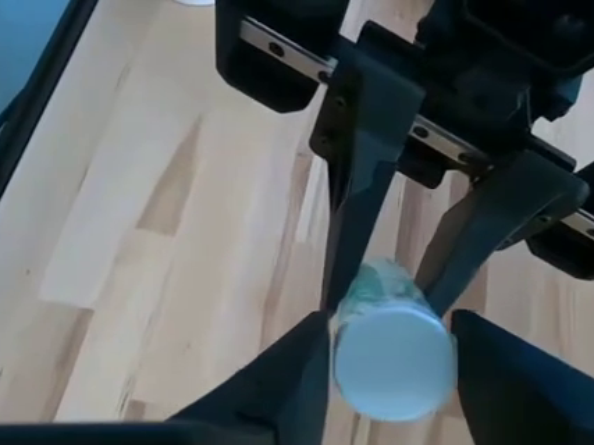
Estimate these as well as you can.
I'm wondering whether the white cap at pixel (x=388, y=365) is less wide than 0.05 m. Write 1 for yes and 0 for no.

1

